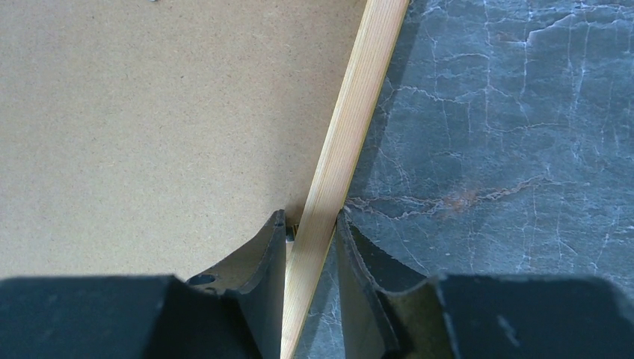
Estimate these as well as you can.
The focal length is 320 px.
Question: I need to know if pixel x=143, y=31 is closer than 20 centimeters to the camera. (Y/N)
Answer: Y.

